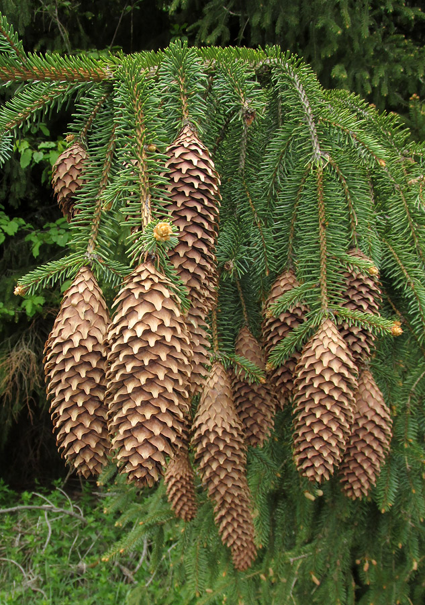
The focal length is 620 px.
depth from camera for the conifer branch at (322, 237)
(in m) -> 0.386 m
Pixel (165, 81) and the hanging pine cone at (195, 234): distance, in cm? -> 9.5 cm
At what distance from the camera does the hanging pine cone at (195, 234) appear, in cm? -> 32.6 cm
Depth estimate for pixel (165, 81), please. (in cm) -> 35.0 cm
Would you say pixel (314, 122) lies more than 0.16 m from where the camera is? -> Yes
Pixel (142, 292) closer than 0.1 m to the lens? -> No
